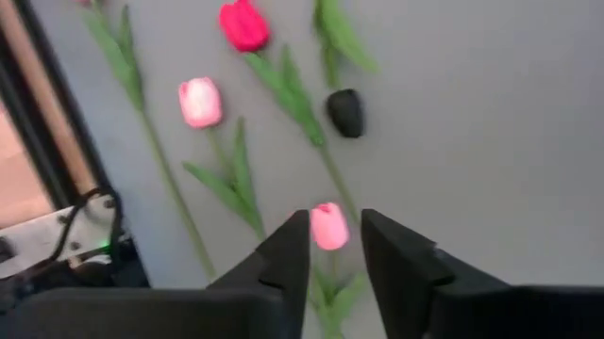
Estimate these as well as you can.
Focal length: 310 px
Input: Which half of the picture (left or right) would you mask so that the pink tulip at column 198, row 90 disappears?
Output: left
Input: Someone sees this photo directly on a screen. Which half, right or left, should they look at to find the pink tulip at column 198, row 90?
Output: left
